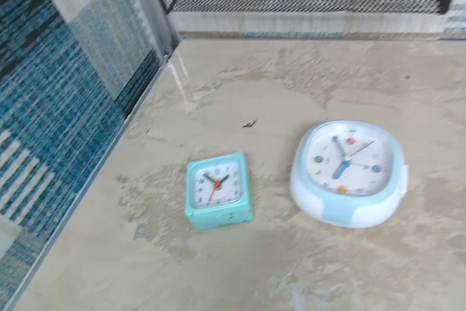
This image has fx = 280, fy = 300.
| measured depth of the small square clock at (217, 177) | 26.5 cm |
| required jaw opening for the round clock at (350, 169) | 10.0 cm |
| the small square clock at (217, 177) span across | 6.0 cm |
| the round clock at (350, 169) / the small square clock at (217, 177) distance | 12.1 cm |
